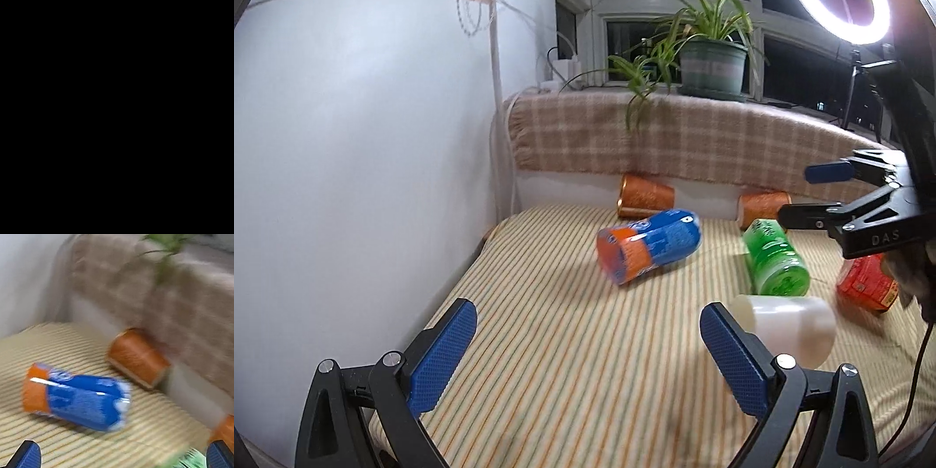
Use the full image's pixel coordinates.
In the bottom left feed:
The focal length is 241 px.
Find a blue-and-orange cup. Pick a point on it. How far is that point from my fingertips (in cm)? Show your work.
Where the fingertips would meet: at (125, 444), depth ≈ 12.9 cm
Blue-and-orange cup: at (76, 398), depth ≈ 26.4 cm
Forward = object depth - fingertip depth = 26.4 - 12.9 = 13.5 cm
Right of the fingertips ≈ -5.4 cm
Down from the fingertips ≈ -1.4 cm
Total distance = √(forward² + right² + down²) = √(13.5² + (-5.4)² + (-1.4)²) = 14.6 cm
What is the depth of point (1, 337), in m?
0.466
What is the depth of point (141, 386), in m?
0.380
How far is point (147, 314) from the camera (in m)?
0.361
